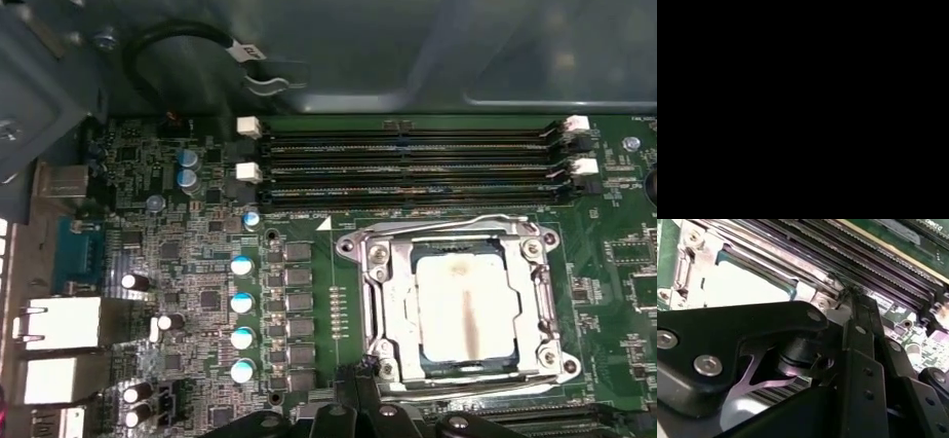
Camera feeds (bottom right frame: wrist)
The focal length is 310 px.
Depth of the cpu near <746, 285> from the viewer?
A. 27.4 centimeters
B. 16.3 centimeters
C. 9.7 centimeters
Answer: B
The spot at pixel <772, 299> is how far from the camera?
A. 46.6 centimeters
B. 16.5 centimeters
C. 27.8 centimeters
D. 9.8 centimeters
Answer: B
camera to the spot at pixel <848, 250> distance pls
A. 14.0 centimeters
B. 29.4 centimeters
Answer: A
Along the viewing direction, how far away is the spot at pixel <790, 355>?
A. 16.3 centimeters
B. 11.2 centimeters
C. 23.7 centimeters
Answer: B
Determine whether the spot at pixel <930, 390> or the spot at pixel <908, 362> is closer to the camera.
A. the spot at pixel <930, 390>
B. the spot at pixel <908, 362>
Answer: A
